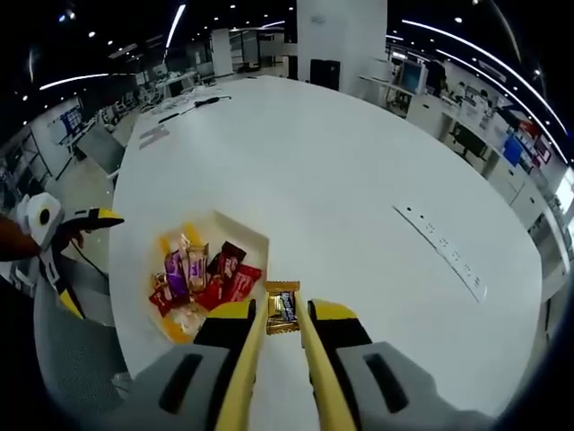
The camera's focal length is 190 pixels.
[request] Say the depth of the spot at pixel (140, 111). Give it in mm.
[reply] 3512 mm
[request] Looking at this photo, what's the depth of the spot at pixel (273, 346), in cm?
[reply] 19.9 cm
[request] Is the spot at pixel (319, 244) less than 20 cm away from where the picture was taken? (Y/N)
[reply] N
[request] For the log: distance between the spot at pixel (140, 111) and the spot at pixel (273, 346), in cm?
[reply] 607.2 cm
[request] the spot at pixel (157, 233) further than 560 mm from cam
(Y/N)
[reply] N
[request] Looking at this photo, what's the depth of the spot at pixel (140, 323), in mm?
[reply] 199 mm
